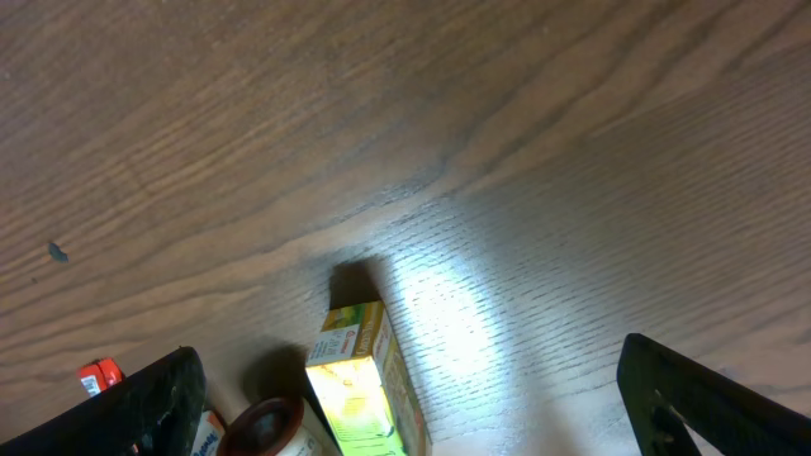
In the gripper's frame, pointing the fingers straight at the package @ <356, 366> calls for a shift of 0.9 inches left and 3.4 inches down.
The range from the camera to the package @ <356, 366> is 8.5 inches.
